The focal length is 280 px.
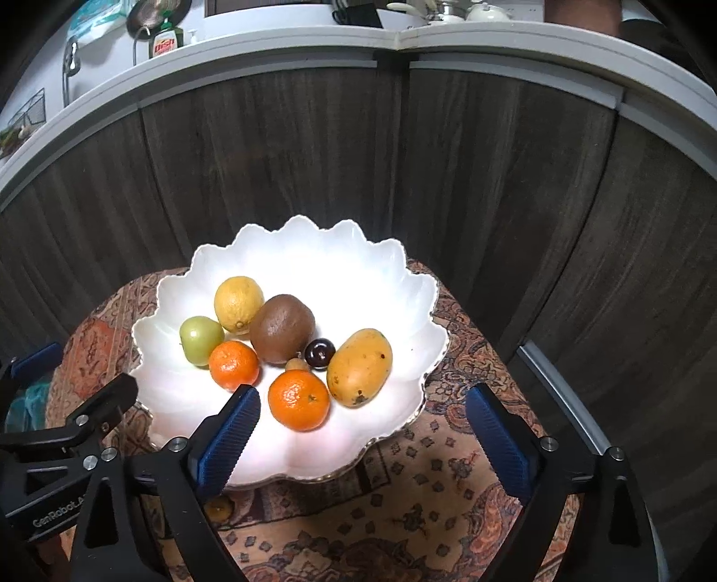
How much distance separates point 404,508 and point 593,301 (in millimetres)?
274

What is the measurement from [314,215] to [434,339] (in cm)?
39.7

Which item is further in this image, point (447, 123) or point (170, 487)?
point (447, 123)

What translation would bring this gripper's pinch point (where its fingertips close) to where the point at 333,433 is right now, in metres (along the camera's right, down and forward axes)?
(-0.025, 0.063, 0.073)

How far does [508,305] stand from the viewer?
0.348 metres

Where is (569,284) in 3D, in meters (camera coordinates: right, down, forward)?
(0.234, -0.026, 0.248)

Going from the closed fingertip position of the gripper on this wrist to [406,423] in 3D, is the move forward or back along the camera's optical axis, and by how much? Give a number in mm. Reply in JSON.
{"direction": "forward", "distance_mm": 25}

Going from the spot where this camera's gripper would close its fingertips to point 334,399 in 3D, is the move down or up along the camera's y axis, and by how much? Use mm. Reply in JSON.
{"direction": "down", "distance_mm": 42}

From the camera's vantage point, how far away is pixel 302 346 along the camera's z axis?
0.236 metres

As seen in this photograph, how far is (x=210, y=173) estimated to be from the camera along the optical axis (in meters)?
0.367

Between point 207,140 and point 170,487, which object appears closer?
point 170,487

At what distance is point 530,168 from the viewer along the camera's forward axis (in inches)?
9.38

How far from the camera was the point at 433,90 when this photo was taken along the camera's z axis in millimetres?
314

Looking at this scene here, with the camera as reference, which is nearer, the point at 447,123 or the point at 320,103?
the point at 447,123

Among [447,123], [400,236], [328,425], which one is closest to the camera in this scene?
[328,425]

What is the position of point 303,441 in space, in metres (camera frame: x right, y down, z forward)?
(-0.047, 0.106, 0.198)

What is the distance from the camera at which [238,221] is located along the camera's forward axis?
1.477 feet

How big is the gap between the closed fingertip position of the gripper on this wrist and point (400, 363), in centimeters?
11.1

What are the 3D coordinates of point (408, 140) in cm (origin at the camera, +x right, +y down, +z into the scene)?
(8.2, -30.4, 43.0)

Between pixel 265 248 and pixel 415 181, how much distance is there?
0.305 meters

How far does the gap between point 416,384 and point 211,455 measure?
0.492ft

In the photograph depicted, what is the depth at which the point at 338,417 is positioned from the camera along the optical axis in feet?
0.703

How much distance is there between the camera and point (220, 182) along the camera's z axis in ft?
1.269

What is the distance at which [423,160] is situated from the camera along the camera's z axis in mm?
415

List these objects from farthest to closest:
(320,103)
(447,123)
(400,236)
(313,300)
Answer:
(400,236) → (320,103) → (447,123) → (313,300)

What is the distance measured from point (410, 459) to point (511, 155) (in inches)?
13.21

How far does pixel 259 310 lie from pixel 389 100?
0.438 meters
